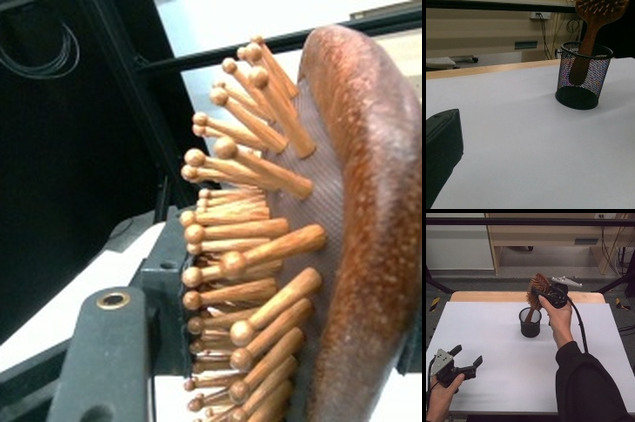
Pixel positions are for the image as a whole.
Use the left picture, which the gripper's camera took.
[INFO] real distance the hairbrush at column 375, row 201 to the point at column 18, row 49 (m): 1.4
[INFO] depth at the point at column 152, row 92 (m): 1.4
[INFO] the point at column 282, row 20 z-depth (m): 1.1
